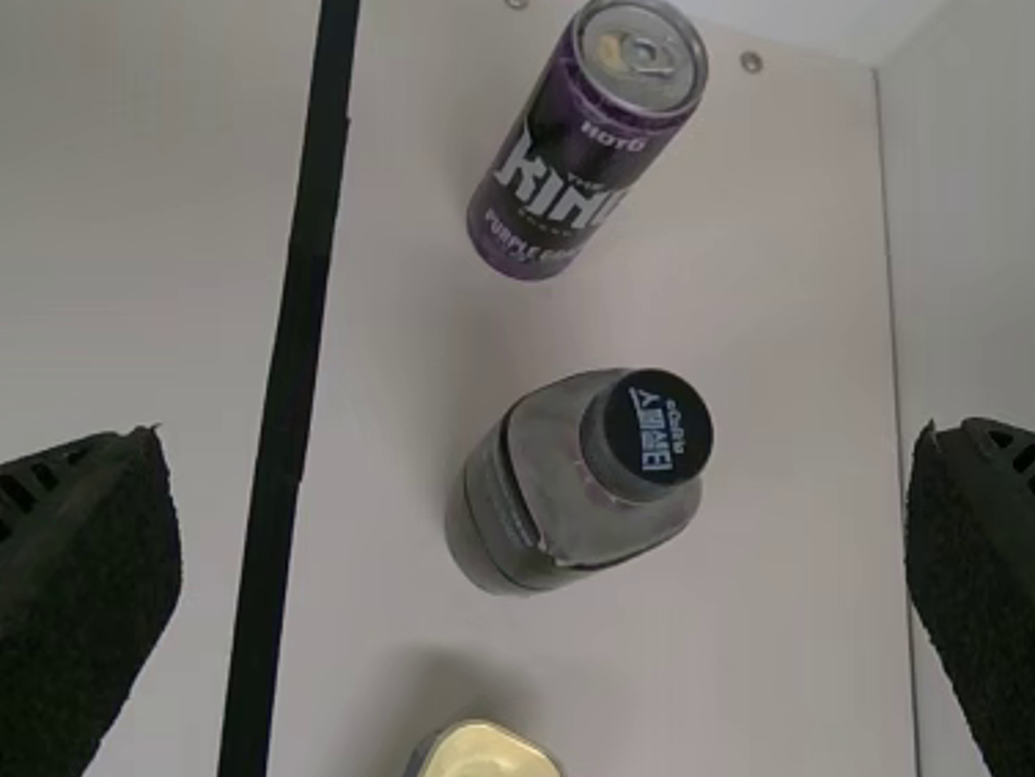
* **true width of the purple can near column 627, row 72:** 52 millimeters.
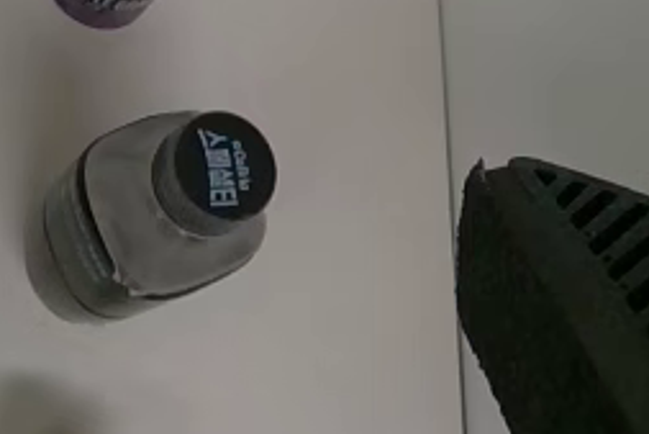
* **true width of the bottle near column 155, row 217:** 63 millimeters.
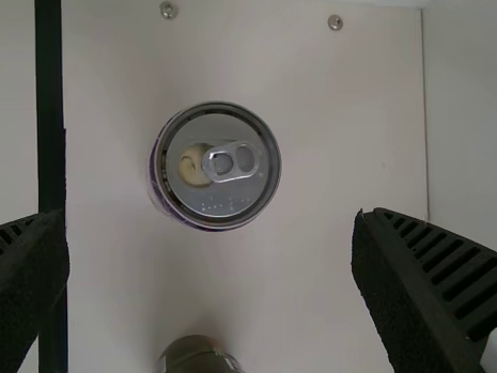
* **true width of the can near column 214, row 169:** 55 millimeters.
